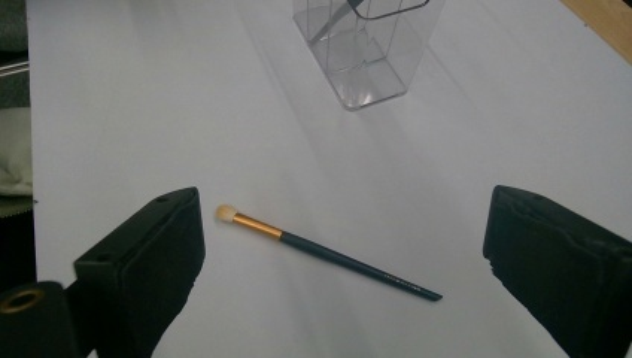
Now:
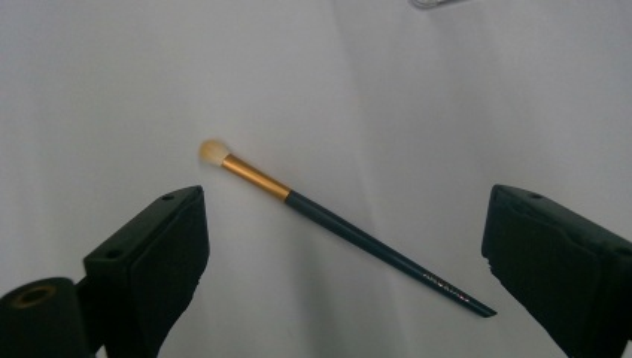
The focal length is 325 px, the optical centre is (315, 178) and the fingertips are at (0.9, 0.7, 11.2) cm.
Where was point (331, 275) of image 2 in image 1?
[320, 290]
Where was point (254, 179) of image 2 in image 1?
[256, 227]
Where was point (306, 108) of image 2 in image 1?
[288, 177]
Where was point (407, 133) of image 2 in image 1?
[359, 185]
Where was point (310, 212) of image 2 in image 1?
[300, 244]
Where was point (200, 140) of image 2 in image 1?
[215, 206]
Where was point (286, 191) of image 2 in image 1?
[280, 232]
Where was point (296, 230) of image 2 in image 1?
[289, 260]
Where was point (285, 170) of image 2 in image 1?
[278, 221]
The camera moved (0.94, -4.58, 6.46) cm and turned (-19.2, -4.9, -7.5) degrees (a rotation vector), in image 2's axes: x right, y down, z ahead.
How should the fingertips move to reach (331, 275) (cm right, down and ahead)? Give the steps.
In image 1: (320, 290)
Lens distortion: small
Without the rotation = (320, 290) rotated by (19.2, 4.9, 7.5) degrees = (340, 179)
Disparity in y = 179 - 275 = -96 px
Pixels from centre = 179 - 178 = 1 px
Depth = (focal length · move down - pixels from centre · move ahead) / disparity = (325 · (-4.58) - 1 · 6.46) / (-96) = (-1488.5 - 6.46) / (-96) = -1494.96 / (-96) = 15.6 cm
Right of the camera = (x - centre x) · depth / focal length = (331 - 315) · 15.6 / 325 = 0.8 cm
Down from the camera = (y - centre y) · depth / focal length = (275 - 178) · 15.6 / 325 = 4.7 cm
From the fingertips = (right, down, depth) - fingertips = (0.8, 4.7, 15.6) - (0.9, 0.7, 11.2) = (-0.1, 4.0, 4.4) cm
If I closed now, would that point be between the fingertips? no
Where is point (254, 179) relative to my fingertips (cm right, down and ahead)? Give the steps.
In image 1: (256, 227)
Lens distortion: small
Without the rotation = (256, 227) rotated by (19.2, 4.9, 7.5) degrees = (285, 111)
Disparity in y = 111 - 179 = -68 px
Pixels from centre = 111 - 178 = -67 px
Depth = (focal length · move down - pixels from centre · move ahead) / disparity = (325 · (-4.58) - (-67) · 6.46) / (-68) = (-1488.5 - (-432.82)) / (-68) = -1055.68 / (-68) = 15.5 cm
Right of the camera = (x - centre x) · depth / focal length = (254 - 315) · 15.5 / 325 = -2.9 cm
Down from the camera = (y - centre y) · depth / focal length = (179 - 178) · 15.5 / 325 = 0.0 cm
From the fingertips = (right, down, depth) - fingertips = (-2.9, 0.0, 15.5) - (0.9, 0.7, 11.2) = (-3.8, -0.7, 4.3) cm
If I closed now, would that point be between the fingertips? no
